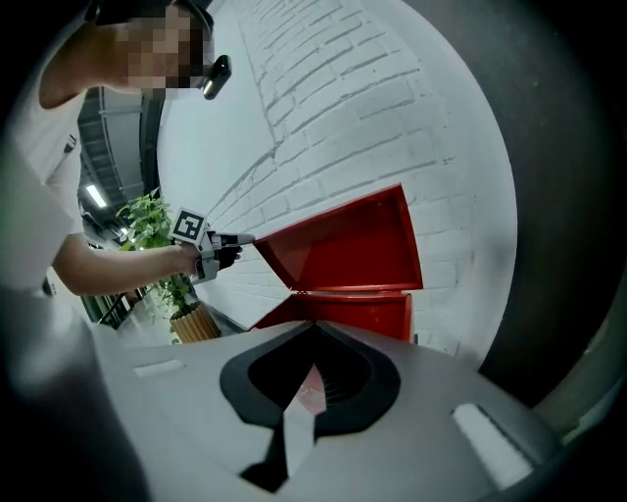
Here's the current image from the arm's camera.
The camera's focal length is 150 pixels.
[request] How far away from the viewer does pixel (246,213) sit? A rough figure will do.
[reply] around 0.52 m
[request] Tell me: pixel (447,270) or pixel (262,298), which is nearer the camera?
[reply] pixel (447,270)
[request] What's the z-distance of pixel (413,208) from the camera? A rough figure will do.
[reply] around 0.24 m
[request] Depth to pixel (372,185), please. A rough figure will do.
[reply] around 0.27 m
